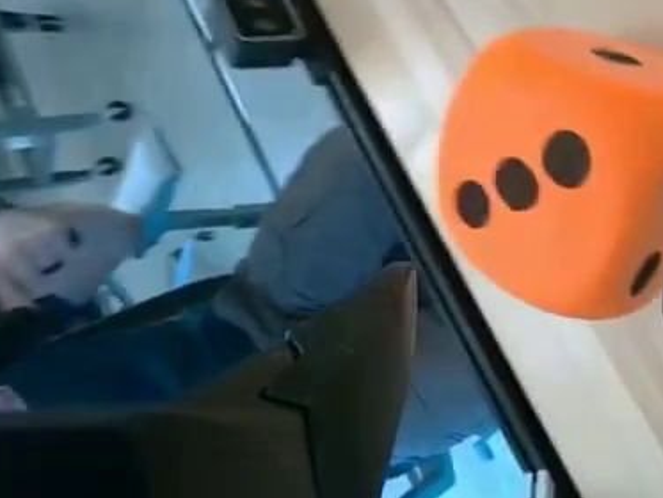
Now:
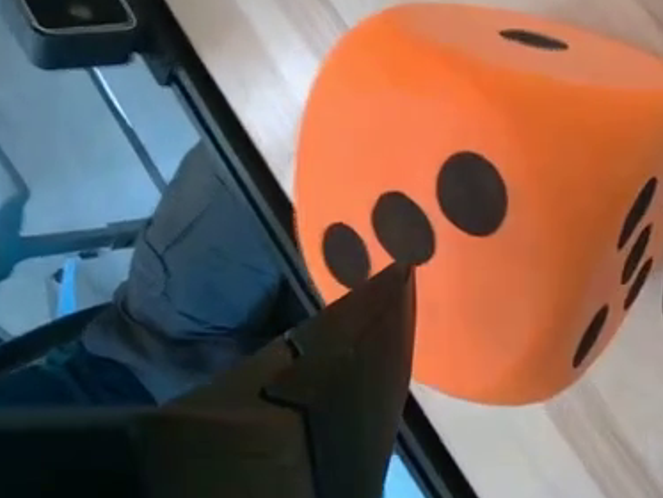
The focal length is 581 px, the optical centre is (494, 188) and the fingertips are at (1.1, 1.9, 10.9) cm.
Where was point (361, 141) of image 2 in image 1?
[491, 119]
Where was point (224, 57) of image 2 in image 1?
[366, 62]
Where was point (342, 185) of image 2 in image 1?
[474, 153]
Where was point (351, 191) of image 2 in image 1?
[480, 157]
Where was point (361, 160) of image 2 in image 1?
[489, 136]
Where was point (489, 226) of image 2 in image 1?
[578, 181]
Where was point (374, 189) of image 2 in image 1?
[497, 155]
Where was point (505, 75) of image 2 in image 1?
[595, 82]
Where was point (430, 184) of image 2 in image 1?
[538, 152]
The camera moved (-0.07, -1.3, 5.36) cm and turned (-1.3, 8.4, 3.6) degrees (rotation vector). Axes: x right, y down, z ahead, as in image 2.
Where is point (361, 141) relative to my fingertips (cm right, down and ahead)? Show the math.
Same point in image 1: (491, 119)
Lens distortion: small
Corrected for the turn = (491, 119) rotated by (1.3, -8.4, -3.6) degrees = (400, 108)
Shift in x = 400 - 361 = 39 px
Pixels from centre = 400 - 494 = -94 px
Depth = (focal length * move right - pixels from centre * move ahead) / shift = (581 * (-0.07) - (-94) * 5.36) / 39 = (-40.67 - (-503.84)) / 39 = 463.17 / 39 = 11.9 cm
Right of the camera = (x - centre x) * depth / focal length = (361 - 494) * 11.9 / 581 = -2.7 cm
Down from the camera = (y - centre y) * depth / focal length = (141 - 188) * 11.9 / 581 = -1.0 cm
From the fingertips = (right, down, depth) - fingertips = (-2.7, -1.0, 11.9) - (1.1, 1.9, 10.9) = (-3.8, -2.9, 1.0) cm
If I closed now, would that point be between the fingertips? no
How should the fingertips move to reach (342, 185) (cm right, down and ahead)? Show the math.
Same point in image 1: (474, 153)
Lens distortion: small
Corrected for the turn = (474, 153) rotated by (1.3, -8.4, -3.6) degrees = (385, 143)
Shift in x = 385 - 342 = 43 px
Pixels from centre = 385 - 494 = -109 px
Depth = (focal length * move right - pixels from centre * move ahead) / shift = (581 * (-0.07) - (-109) * 5.36) / 43 = (-40.67 - (-584.24)) / 43 = 543.57 / 43 = 12.6 cm
Right of the camera = (x - centre x) * depth / focal length = (342 - 494) * 12.6 / 581 = -3.3 cm
Down from the camera = (y - centre y) * depth / focal length = (185 - 188) * 12.6 / 581 = -0.1 cm
From the fingertips = (right, down, depth) - fingertips = (-3.3, -0.1, 12.6) - (1.1, 1.9, 10.9) = (-4.4, -2.0, 1.7) cm
If I closed now, would that point be between the fingertips? no
